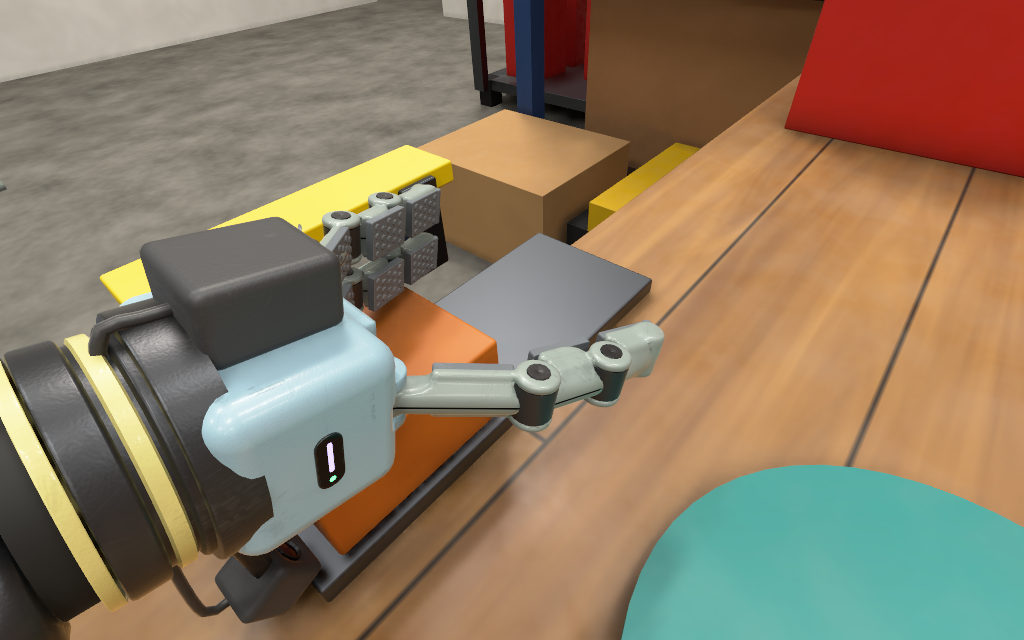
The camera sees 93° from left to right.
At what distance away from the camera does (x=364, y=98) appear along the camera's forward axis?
334.7cm

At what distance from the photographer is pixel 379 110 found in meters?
3.15

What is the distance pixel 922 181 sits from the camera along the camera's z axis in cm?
43.9

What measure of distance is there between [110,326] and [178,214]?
8.545ft

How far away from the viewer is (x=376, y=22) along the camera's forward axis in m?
5.24

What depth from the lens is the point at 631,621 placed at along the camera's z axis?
17.8 cm

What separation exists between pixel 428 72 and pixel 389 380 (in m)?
4.12

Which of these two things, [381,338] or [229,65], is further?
[229,65]

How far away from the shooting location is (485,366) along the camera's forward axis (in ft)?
0.51

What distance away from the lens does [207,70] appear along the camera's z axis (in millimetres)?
4088

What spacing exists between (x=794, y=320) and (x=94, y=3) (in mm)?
6225

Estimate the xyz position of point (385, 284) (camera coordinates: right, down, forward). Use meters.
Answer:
(-0.058, -0.016, 0.226)

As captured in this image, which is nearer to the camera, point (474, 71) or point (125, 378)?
point (125, 378)

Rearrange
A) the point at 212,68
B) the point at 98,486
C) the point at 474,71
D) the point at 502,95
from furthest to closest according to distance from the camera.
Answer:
1. the point at 212,68
2. the point at 502,95
3. the point at 474,71
4. the point at 98,486

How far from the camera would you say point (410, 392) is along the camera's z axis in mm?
147

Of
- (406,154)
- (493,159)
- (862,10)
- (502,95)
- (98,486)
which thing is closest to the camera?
(98,486)

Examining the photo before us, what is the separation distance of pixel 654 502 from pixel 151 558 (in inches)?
7.54

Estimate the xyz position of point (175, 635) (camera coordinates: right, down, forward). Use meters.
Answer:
(-0.134, 0.125, 0.195)

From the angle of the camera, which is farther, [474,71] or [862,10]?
[474,71]

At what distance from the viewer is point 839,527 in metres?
0.20

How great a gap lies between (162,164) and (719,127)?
109.81 inches

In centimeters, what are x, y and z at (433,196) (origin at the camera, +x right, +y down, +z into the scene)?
(-3.8, -6.0, 24.1)

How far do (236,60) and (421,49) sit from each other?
162.1 cm
